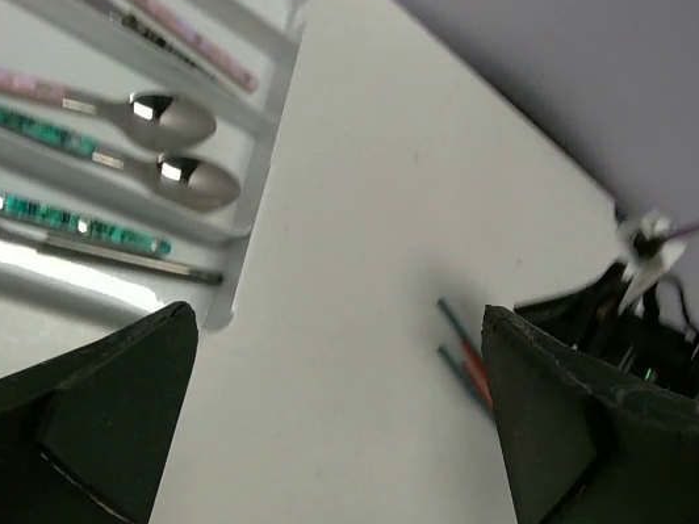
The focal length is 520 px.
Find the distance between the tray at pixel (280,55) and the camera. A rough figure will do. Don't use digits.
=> Forty-four centimetres
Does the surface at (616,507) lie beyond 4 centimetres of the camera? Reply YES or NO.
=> YES
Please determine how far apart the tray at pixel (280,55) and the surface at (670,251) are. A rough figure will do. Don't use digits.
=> Thirty-five centimetres
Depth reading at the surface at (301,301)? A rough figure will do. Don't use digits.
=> Forty-three centimetres
